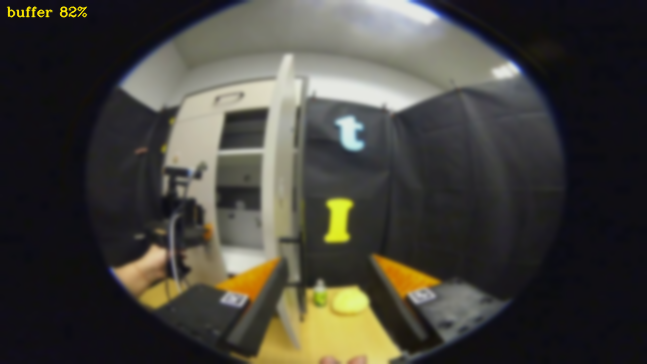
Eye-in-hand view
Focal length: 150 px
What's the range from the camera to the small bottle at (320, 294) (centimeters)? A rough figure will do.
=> 58 centimetres
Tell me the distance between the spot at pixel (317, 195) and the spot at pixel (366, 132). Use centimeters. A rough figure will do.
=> 52 centimetres
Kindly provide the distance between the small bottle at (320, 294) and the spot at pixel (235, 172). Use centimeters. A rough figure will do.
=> 78 centimetres
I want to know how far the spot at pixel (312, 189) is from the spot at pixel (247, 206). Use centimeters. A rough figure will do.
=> 34 centimetres
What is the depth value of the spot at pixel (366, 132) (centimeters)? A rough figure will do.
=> 83 centimetres
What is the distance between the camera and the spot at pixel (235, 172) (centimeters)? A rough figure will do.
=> 61 centimetres
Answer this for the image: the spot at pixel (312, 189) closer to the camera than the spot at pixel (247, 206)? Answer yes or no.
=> no
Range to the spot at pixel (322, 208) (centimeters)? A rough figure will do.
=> 81 centimetres
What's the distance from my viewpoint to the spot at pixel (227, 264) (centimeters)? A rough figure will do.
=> 45 centimetres
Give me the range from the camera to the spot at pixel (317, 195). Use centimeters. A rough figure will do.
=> 80 centimetres
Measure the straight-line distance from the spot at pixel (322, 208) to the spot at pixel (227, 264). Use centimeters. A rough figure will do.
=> 58 centimetres
